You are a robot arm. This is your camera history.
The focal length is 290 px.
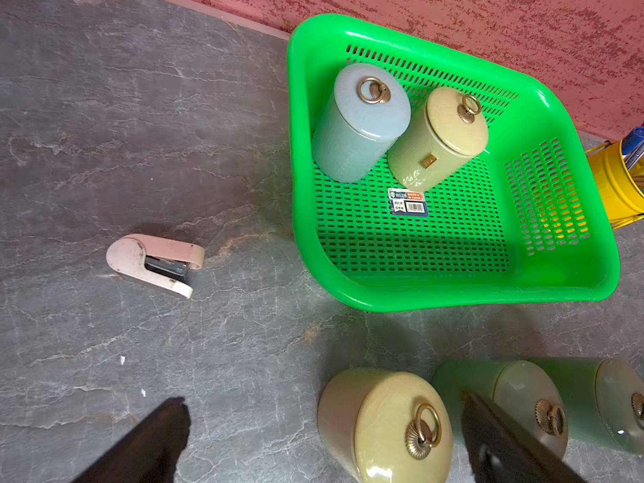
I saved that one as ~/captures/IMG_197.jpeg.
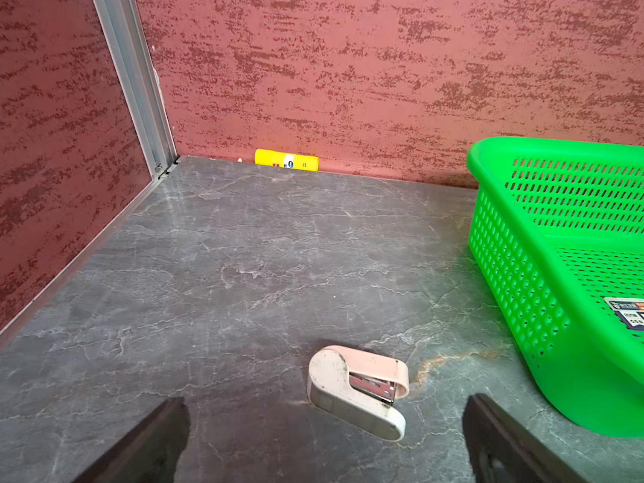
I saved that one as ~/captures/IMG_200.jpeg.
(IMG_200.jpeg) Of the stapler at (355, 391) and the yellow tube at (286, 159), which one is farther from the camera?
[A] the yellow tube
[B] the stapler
[A]
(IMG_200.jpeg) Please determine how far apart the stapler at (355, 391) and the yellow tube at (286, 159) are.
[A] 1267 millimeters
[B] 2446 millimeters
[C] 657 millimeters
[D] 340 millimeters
[D]
